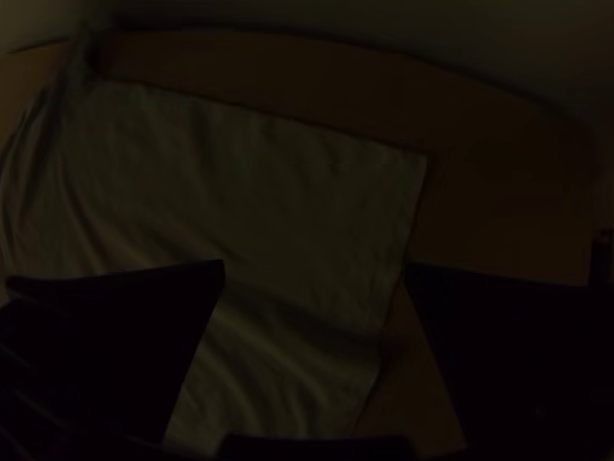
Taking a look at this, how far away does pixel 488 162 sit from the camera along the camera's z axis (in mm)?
254

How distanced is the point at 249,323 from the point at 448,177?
0.745 ft

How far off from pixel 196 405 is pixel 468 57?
0.49 meters

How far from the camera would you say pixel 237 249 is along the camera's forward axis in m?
0.25

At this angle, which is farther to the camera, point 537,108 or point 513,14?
point 537,108

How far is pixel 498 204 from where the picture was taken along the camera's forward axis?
251 mm

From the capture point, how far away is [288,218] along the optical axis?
25.4cm

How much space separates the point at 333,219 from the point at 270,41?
8.04 inches

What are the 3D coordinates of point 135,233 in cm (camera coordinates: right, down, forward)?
(-17.0, 0.7, 25.6)

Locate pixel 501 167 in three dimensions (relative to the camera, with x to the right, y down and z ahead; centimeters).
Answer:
(20.4, -6.0, 25.3)

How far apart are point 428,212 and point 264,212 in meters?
0.15

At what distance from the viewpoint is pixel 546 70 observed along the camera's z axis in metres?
0.23

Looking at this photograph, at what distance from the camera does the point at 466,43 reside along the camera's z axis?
251 millimetres

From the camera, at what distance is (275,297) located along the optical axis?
0.813 feet

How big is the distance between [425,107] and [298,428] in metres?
0.34

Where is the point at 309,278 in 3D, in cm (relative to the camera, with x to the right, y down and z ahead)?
(0.2, 4.1, 25.0)

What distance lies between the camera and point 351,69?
0.26m

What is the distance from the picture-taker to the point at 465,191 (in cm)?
25.2

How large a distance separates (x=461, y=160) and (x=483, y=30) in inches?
6.16
